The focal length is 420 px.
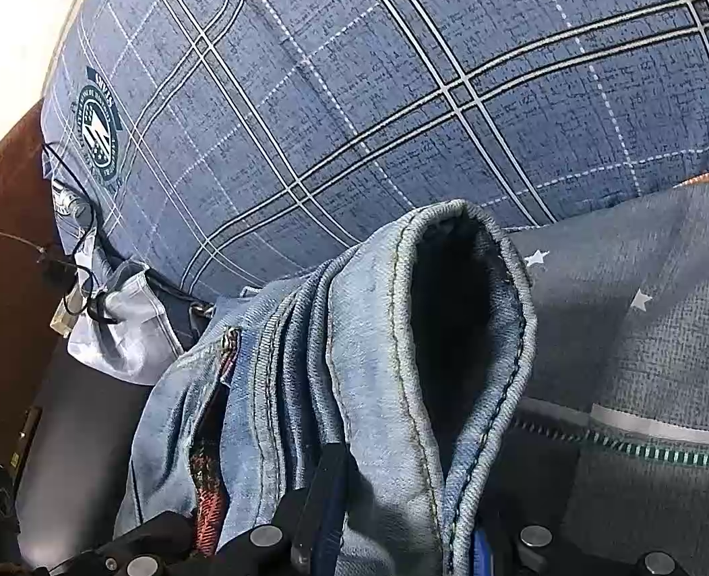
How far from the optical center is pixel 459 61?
21.2 centimetres

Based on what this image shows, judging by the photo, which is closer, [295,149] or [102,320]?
[295,149]

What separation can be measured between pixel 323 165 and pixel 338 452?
0.246 m

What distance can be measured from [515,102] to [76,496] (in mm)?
617

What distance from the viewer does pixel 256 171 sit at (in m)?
0.340

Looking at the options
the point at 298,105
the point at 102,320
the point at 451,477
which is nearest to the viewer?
the point at 451,477

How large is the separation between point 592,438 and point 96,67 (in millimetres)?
548

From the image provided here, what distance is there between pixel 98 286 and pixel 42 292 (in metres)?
0.203

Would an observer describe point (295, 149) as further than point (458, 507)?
Yes

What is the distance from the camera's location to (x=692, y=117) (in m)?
0.158

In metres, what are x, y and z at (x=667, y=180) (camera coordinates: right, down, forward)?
(0.186, -0.074, 0.196)

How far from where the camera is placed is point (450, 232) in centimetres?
10.0

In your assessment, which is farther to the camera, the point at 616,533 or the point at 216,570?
the point at 616,533

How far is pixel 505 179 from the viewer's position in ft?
0.832

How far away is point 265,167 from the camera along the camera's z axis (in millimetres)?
333

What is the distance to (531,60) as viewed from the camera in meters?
0.191

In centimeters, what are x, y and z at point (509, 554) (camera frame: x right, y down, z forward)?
(2.9, 5.1, 6.4)

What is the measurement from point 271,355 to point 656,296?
164 mm

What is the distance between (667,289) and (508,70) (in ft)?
0.473

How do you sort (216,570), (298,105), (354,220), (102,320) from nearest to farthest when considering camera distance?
(216,570) → (298,105) → (354,220) → (102,320)

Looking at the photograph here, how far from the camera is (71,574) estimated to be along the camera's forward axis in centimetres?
10.1

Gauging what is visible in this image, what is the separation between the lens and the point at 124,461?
0.441 metres

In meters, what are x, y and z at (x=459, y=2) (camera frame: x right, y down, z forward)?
(0.054, -0.164, 0.189)
